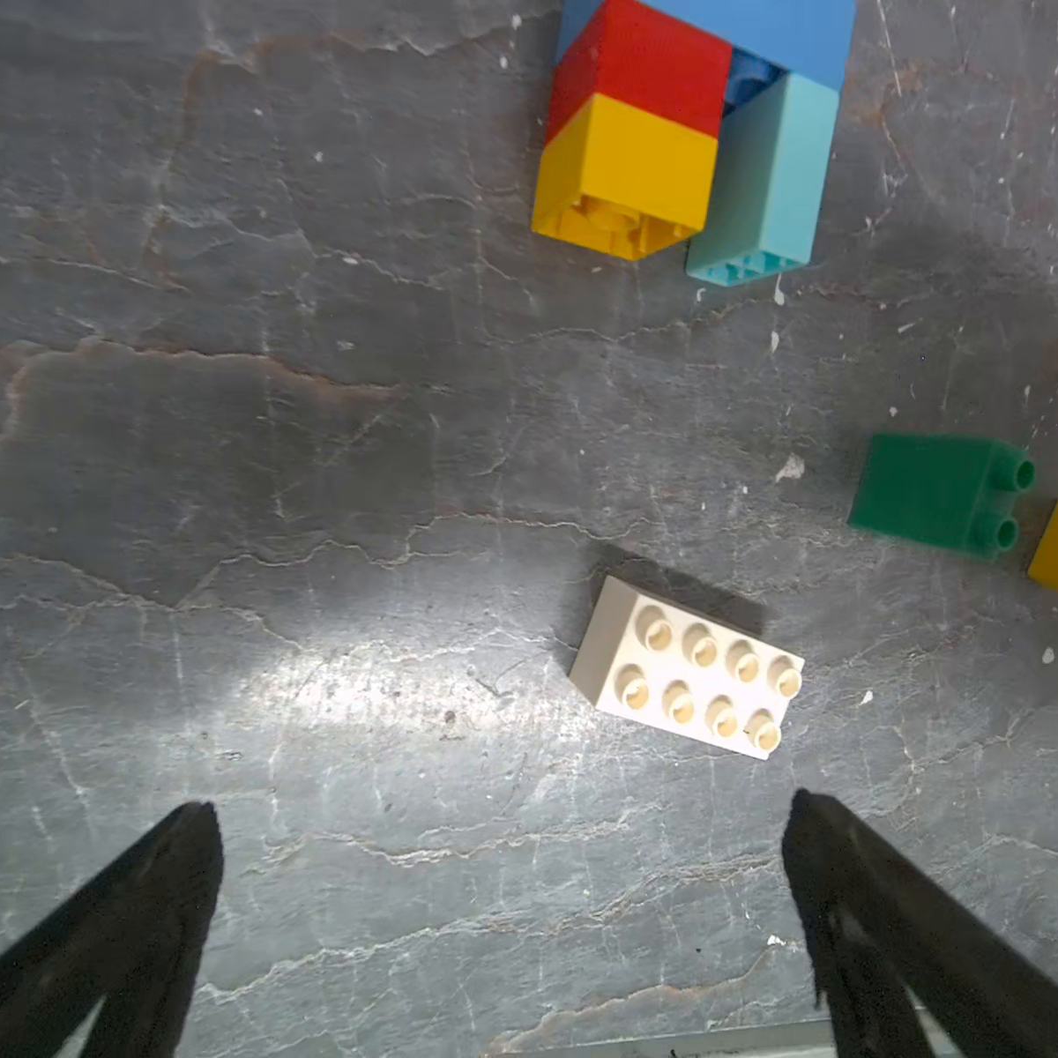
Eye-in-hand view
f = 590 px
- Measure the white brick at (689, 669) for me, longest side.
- 66mm
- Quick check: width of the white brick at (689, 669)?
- 32mm
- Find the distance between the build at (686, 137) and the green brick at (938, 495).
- 124mm
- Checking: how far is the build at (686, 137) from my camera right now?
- 132mm
